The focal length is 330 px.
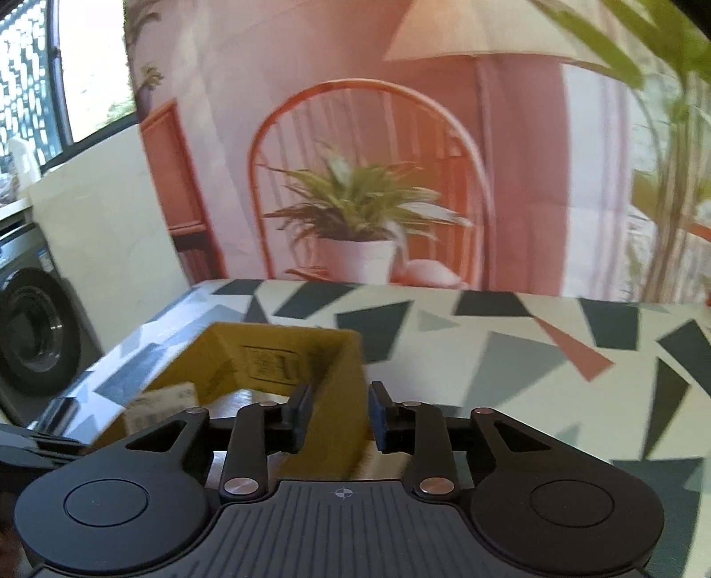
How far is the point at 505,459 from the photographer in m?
0.062

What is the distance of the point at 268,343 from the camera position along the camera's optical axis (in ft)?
0.964

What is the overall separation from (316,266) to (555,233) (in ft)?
1.332

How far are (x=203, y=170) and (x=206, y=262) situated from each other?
22.9 cm

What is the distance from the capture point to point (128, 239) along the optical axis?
1.124 m

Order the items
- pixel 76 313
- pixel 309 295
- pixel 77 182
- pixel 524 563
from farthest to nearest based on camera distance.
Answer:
pixel 76 313 > pixel 77 182 > pixel 309 295 > pixel 524 563

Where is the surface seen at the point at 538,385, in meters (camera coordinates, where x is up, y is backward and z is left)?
(-0.075, -0.291, -0.200)

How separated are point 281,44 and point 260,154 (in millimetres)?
200

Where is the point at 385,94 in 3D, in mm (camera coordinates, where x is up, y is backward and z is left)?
(290, -373, -56)

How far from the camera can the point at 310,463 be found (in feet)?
0.607

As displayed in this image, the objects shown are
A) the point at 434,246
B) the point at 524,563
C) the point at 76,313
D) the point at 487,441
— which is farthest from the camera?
the point at 76,313

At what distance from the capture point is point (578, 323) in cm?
35.6

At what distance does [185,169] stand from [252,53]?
0.997 feet

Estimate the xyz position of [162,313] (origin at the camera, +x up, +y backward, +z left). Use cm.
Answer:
(-0.3, -61.1, 36.7)

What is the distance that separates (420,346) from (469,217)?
0.638 feet

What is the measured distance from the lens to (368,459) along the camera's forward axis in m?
0.250

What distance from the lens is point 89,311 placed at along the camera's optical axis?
3.890 feet

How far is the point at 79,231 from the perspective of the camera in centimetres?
103.9

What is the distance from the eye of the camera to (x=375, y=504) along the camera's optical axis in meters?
0.052

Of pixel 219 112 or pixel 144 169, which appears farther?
pixel 144 169

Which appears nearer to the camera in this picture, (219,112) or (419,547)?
(419,547)

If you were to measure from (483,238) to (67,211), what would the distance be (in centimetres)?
148.6

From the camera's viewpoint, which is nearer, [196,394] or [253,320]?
[196,394]
